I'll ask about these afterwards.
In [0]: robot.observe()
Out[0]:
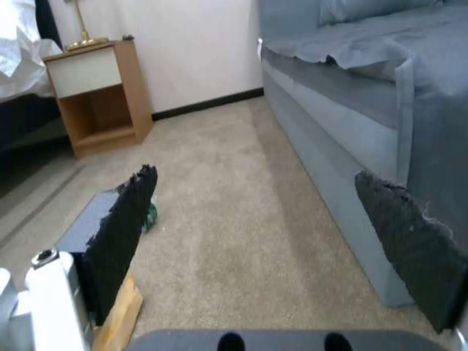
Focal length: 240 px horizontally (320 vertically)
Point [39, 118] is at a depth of 130cm.
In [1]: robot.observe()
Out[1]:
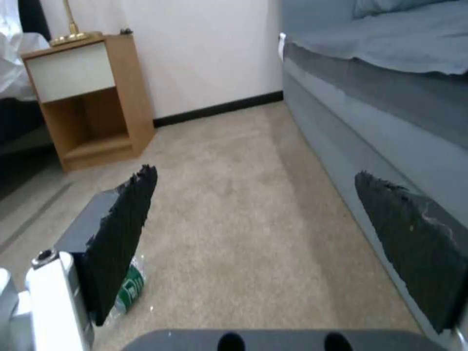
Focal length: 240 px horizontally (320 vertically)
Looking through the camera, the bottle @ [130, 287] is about 49cm away.
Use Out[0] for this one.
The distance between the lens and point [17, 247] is 79cm.
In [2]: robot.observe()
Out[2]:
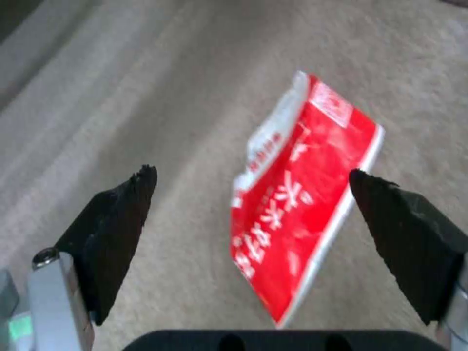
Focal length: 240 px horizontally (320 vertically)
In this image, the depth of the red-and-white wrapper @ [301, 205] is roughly 20cm.
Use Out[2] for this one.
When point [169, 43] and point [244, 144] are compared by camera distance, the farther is point [169, 43].
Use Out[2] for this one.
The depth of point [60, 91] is 37cm.
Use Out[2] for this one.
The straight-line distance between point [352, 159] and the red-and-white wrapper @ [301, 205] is 5cm.
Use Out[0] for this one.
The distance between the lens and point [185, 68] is 167cm.
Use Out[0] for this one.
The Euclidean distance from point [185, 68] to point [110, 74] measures 53cm.
